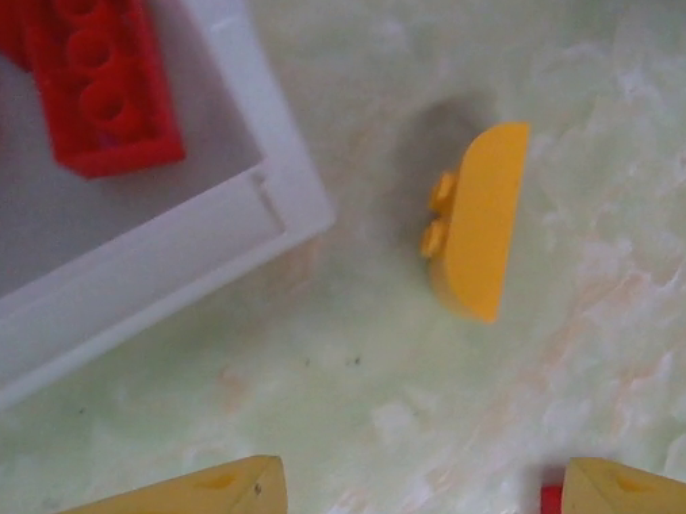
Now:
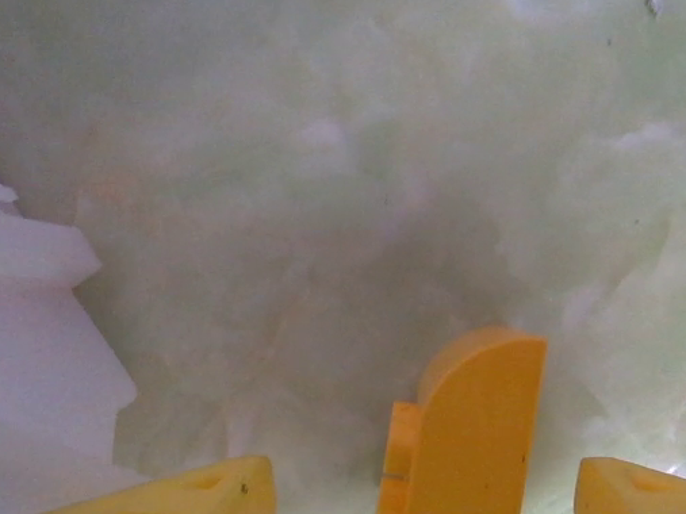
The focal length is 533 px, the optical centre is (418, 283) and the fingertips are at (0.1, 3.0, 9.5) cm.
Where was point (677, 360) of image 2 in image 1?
[598, 182]
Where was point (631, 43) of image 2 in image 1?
out of view
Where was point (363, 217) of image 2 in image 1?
[414, 80]
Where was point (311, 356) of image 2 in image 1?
[380, 162]
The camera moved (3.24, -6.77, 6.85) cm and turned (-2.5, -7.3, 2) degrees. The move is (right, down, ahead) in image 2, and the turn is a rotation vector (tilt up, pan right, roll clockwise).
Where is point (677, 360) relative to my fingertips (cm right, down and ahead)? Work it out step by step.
In image 1: (598, 182)
Lens distortion: small
With the camera's turn undone = (598, 182) rotated by (2.5, 7.3, -2) degrees = (675, 144)
Disparity in y = 144 - 360 = -216 px
Pixels from centre = 144 - 283 = -139 px
Depth = (focal length * move down - pixels from centre * move ahead) / disparity = (533 * (-6.77) - (-139) * 6.85) / (-216) = (-3608.41 - (-952.15)) / (-216) = -2656.26 / (-216) = 12.3 cm
Right of the camera = (x - centre x) * depth / focal length = (677 - 418) * 12.3 / 533 = 6.0 cm
Down from the camera = (y - centre y) * depth / focal length = (360 - 283) * 12.3 / 533 = 1.8 cm
From the fingertips = (right, down, depth) - fingertips = (6.0, 1.8, 12.3) - (0.1, 3.0, 9.5) = (5.9, -1.2, 2.8) cm
Would the fingertips close on that exact spot? no
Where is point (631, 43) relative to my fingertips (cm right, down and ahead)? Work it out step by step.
In image 1: out of view, so can't triangulate
Depth by eye: about 12.2 cm
Right of the camera = (x - centre x) * depth / focal length = (631 - 418) * 12.2 / 533 = 4.9 cm
Down from the camera = (y - centre y) * depth / focal length = (43 - 283) * 12.2 / 533 = -5.5 cm
From the fingertips = (right, down, depth) - fingertips = (4.9, -5.5, 12.2) - (0.1, 3.0, 9.5) = (4.8, -8.5, 2.7) cm
Would the fingertips close on that exact spot? no
